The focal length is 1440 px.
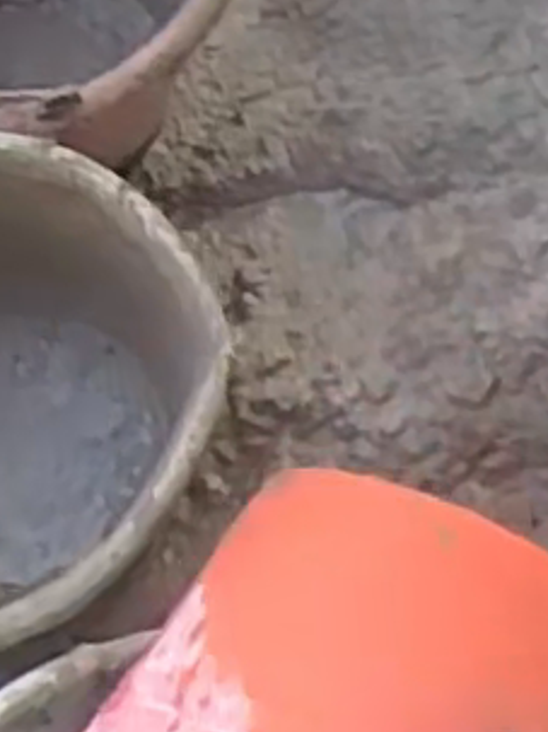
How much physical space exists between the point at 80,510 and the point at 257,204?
0.243m

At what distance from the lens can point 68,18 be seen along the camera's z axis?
1.080 meters

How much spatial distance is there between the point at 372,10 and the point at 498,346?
327mm

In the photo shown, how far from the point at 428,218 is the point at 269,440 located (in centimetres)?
18.1

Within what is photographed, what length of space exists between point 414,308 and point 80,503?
0.820 feet

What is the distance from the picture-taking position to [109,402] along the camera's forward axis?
0.951 metres

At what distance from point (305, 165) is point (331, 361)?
0.544 feet

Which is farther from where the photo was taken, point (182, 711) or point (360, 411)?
point (360, 411)

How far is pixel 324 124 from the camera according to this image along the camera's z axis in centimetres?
99.5

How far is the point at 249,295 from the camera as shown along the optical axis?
978 mm

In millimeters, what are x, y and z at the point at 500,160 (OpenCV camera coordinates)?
(149, -135, 937)

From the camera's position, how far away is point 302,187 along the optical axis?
39.32 inches

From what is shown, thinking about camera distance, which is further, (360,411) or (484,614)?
(360,411)

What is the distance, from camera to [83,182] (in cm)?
77.4

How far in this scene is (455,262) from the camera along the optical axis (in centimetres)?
87.4

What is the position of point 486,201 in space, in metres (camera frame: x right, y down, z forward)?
(0.134, -0.104, 0.901)

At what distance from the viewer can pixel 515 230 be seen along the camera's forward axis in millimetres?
859

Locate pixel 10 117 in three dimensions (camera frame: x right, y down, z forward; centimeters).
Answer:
(-14.9, -14.1, 81.3)

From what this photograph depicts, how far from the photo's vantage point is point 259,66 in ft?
3.514

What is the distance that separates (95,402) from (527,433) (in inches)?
11.18
